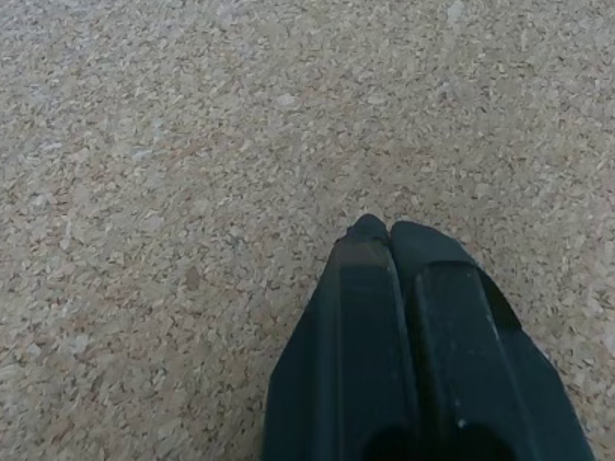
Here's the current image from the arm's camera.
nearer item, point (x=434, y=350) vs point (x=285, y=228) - point (x=434, y=350)
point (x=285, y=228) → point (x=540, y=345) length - 4.8 centimetres
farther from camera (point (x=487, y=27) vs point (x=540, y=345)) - point (x=487, y=27)
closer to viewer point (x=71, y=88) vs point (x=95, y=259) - point (x=95, y=259)
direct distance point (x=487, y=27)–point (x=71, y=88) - 9.3 centimetres
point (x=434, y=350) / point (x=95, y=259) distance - 6.9 centimetres
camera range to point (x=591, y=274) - 9.8 centimetres
